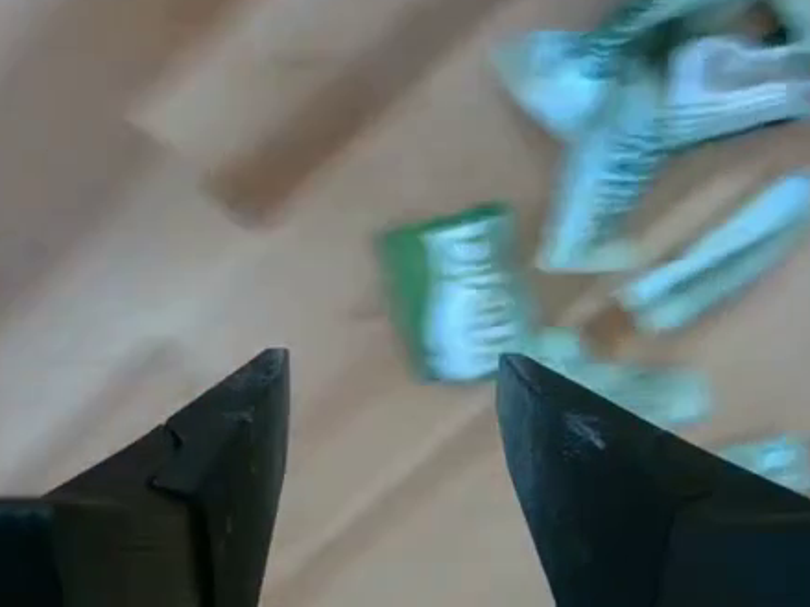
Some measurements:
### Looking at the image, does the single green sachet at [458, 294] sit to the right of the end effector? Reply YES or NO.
YES

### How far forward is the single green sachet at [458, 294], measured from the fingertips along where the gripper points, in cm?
6.4 cm

